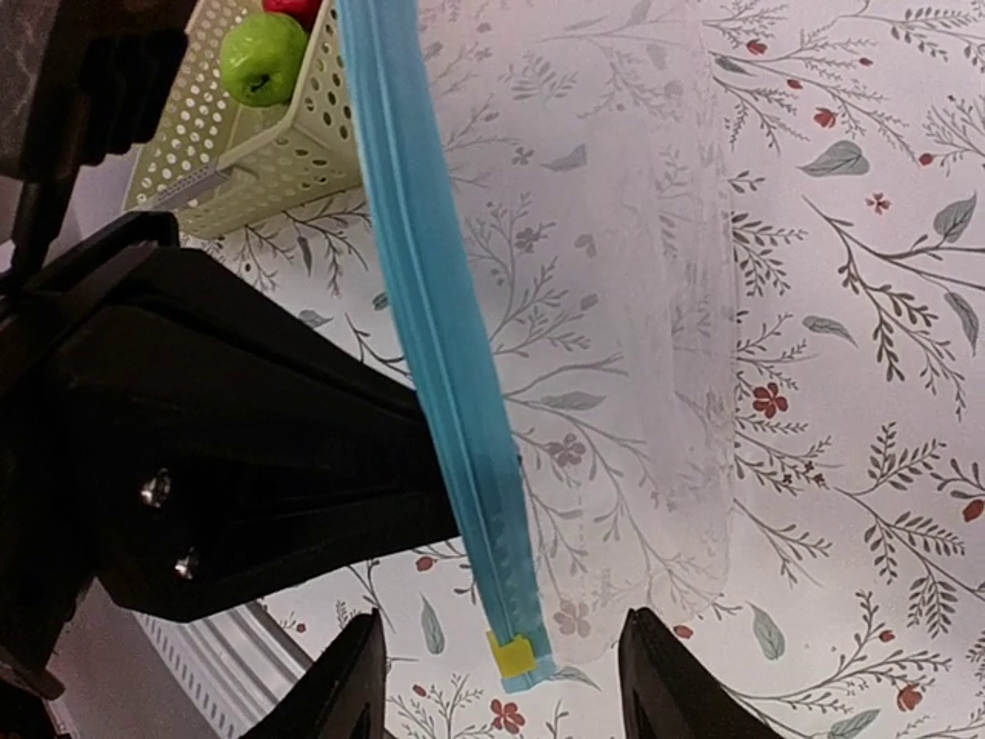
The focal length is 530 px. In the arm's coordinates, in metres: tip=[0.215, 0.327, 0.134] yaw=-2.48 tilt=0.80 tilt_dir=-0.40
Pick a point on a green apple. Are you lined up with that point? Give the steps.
Green apple: pixel (262, 54)
Where the gripper would land if it went straight down: (529, 620)
Error right in the picture ~ -0.212 m
Error up in the picture ~ 0.328 m
Picture right, in the arm's axes = (cos(yaw), sin(yaw)) = (cos(-2.48), sin(-2.48)) = (-0.789, -0.614)
Picture up, in the arm's axes = (-sin(yaw), cos(yaw)) = (0.614, -0.789)
Move = error right * picture right + error up * picture up = -0.212 * (-0.789, -0.614) + 0.328 * (0.614, -0.789) = (0.369, -0.129) m
New position = tip + move = (0.215, 0.327) + (0.369, -0.129) = (0.584, 0.198) m
Distance to move = sqrt(0.369**2 + (-0.129)**2) = 0.391 m
Lined up (within 0.02 m)? 0.391 >= 0.02, so no
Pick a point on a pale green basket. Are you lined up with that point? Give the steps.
Pale green basket: pixel (227, 165)
Where the gripper would land if it went straight down: (529, 620)
Error right in the picture ~ -0.183 m
Error up in the picture ~ 0.202 m
Picture right, in the arm's axes = (cos(yaw), sin(yaw)) = (cos(-2.48), sin(-2.48)) = (-0.789, -0.614)
Picture up, in the arm's axes = (-sin(yaw), cos(yaw)) = (0.614, -0.789)
Move = error right * picture right + error up * picture up = -0.183 * (-0.789, -0.614) + 0.202 * (0.614, -0.789) = (0.268, -0.047) m
New position = tip + move = (0.215, 0.327) + (0.268, -0.047) = (0.483, 0.280) m
Distance to move = sqrt(0.268**2 + (-0.047)**2) = 0.272 m
Lined up (within 0.02 m)? 0.272 >= 0.02, so no
